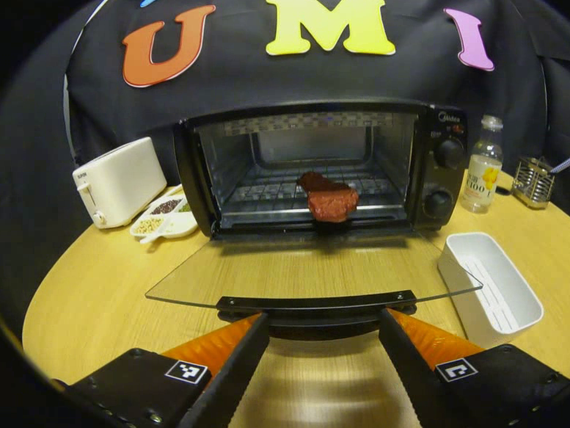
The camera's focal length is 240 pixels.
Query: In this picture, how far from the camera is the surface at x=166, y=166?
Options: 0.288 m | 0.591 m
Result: 0.591 m
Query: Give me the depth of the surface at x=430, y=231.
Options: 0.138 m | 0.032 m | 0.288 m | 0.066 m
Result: 0.288 m
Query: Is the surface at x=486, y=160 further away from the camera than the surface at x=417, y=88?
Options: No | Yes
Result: No
